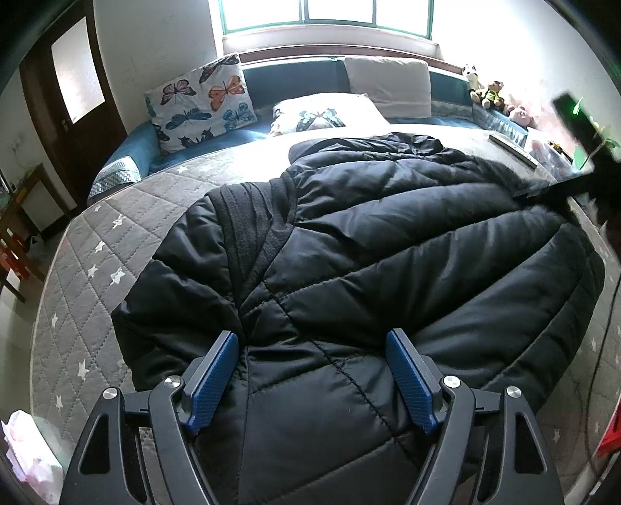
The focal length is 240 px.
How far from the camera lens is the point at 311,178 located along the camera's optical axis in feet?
0.507

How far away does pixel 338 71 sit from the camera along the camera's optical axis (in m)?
1.111

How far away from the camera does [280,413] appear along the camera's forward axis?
84mm

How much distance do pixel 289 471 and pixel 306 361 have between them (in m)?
0.050

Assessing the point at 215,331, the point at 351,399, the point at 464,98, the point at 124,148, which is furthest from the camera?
the point at 464,98

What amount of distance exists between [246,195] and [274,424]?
5.11 inches

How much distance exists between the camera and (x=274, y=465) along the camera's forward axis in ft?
0.221

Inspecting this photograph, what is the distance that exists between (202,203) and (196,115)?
1321 millimetres

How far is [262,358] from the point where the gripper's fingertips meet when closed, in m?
0.036

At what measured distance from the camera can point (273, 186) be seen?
154 millimetres

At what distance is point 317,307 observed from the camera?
10.9cm

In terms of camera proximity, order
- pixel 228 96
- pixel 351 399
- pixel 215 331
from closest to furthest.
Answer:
pixel 351 399
pixel 215 331
pixel 228 96

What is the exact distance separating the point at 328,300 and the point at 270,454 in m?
0.073

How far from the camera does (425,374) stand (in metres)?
0.071

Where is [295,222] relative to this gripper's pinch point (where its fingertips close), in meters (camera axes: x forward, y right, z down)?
(0.006, -0.009, -0.062)

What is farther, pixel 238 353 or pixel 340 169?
pixel 340 169

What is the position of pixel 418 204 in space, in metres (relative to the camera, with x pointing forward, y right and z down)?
(0.132, 0.065, -0.040)

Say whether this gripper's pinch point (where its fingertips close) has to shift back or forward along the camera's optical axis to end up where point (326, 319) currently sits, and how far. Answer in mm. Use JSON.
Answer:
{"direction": "back", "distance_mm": 24}

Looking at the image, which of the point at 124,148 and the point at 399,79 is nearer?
the point at 124,148

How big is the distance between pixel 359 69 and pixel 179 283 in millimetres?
1630

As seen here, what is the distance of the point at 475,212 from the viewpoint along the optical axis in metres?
0.134

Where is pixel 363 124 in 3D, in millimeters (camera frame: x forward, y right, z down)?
(935, 238, -669)

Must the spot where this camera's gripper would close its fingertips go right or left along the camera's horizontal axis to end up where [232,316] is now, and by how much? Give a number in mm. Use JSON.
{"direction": "left", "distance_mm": 38}

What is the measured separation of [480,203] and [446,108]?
6.361 ft

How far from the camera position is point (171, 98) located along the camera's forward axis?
0.905 meters

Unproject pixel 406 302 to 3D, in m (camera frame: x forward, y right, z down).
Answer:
(0.112, 0.048, 0.016)

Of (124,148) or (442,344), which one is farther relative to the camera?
(124,148)
